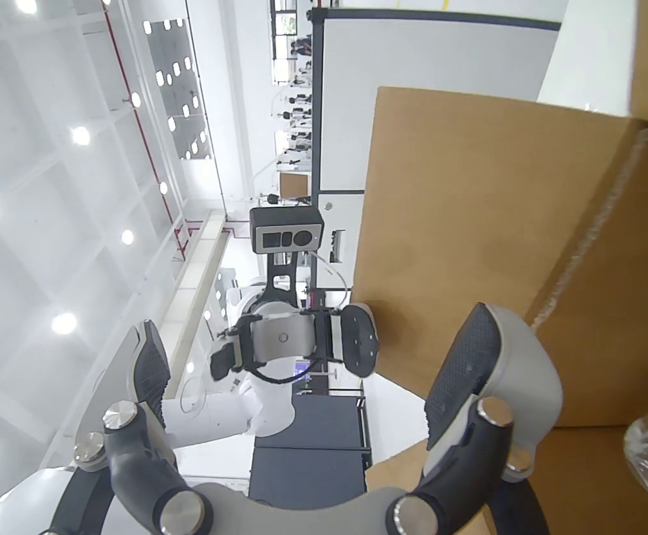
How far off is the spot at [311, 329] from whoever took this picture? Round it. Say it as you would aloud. eleven inches
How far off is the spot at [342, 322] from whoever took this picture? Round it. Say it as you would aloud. eleven inches
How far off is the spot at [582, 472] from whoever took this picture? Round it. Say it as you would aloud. nine inches
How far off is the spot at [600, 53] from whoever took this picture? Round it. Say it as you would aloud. thirteen inches
